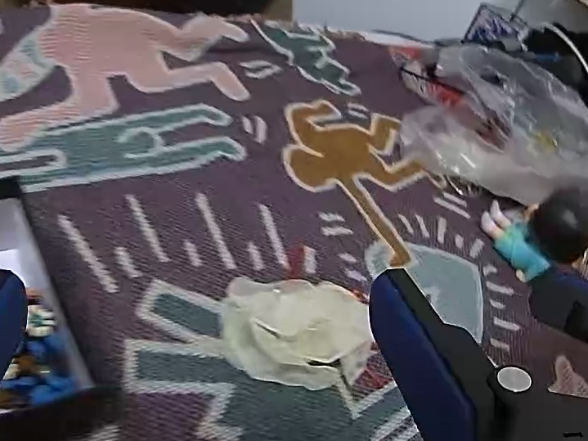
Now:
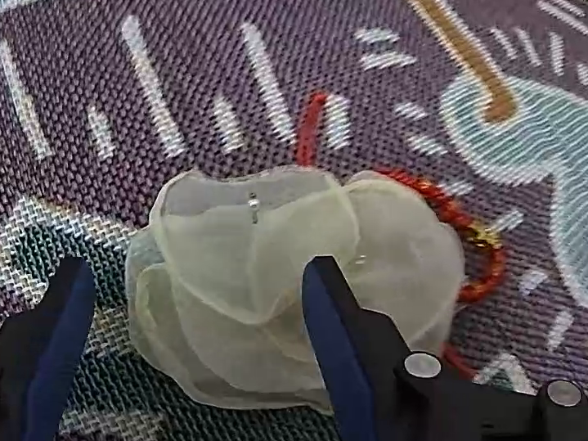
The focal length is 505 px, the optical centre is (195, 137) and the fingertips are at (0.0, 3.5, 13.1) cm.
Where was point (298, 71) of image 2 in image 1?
[290, 233]
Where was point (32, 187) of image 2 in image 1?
[160, 275]
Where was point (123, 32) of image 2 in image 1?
[198, 202]
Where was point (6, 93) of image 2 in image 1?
[138, 225]
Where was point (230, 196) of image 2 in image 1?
[265, 289]
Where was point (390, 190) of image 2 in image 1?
[345, 293]
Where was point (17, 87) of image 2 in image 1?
[144, 223]
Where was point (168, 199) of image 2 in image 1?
[234, 288]
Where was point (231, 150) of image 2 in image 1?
[258, 269]
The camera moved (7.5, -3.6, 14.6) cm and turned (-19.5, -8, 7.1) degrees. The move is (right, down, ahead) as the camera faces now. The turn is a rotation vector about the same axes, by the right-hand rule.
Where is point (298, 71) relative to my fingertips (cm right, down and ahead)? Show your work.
In image 1: (290, 233)
Lens distortion: small
Corrected for the turn = (290, 233) rotated by (19.5, 8, -7.1) degrees = (366, 42)
Parallax in x = 366 − 298 = 68 px
Pixels from centre = 366 − 195 = 171 px
Depth = (focal length × move right − pixels from centre × move ahead) / parallax = (505 × 7.5 − 171 × 14.6) / 68 = (3787.5 − 2496.6) / 68 = 1290.9 / 68 = 19.0 cm
Right of the camera = (x − centre x) × depth / focal length = (298 − 195) × 19.0 / 505 = 3.9 cm
Down from the camera = (y − centre y) × depth / focal length = (71 − 137) × 19.0 / 505 = -2.5 cm
From the fingertips = (right, down, depth) − fingertips = (3.9, -2.5, 19.0) − (0.0, 3.5, 13.1) = (3.9, -6.0, 5.9) cm
Between the fingers? no
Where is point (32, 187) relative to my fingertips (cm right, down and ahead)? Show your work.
In image 1: (160, 275)
Lens distortion: small
Corrected for the turn = (160, 275) rotated by (19.5, 8, -7.1) degrees = (237, 99)
Parallax in x = 237 − 32 = 205 px
Pixels from centre = 237 − 195 = 42 px
Depth = (focal length × move right − pixels from centre × move ahead) / parallax = (505 × 7.5 − 42 × 14.6) / 205 = (3787.5 − 613.2) / 205 = 3174.3 / 205 = 15.5 cm
Right of the camera ≈ -5.2 cm
Down from the camera ≈ 1.6 cm
From the fingertips = (right, down, depth) − fingertips = (-5.2, 1.6, 15.5) − (0.0, 3.5, 13.1) = (-5.2, -1.9, 2.4) cm
Between the fingers? no
